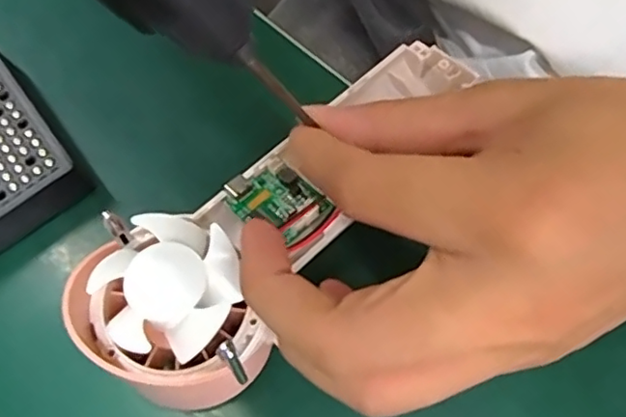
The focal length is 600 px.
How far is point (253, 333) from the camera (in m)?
0.205
